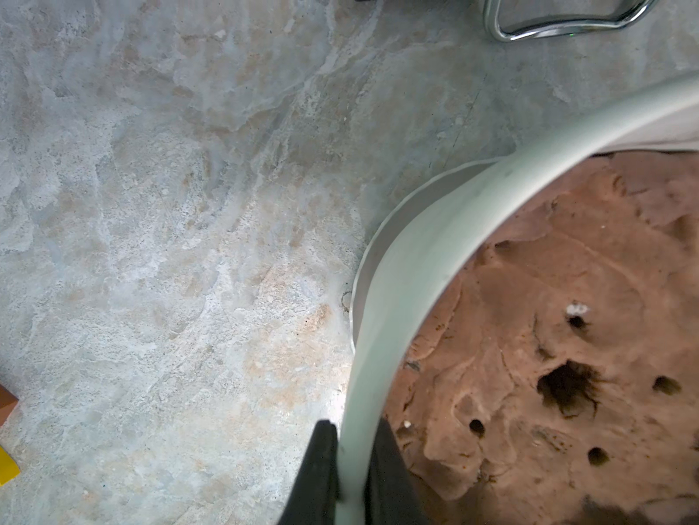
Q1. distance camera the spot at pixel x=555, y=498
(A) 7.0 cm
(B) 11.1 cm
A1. B

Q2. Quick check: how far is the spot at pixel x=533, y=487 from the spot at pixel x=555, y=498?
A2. 0.9 cm

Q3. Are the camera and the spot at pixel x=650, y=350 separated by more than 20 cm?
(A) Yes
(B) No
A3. B

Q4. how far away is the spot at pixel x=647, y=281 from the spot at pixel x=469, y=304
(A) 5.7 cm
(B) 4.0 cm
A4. A

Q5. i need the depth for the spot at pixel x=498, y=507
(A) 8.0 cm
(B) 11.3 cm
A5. B

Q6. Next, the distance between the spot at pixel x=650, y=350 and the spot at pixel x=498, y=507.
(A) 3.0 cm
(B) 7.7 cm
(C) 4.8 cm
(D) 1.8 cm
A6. B

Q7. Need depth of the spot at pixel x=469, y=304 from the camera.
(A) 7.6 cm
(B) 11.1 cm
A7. B

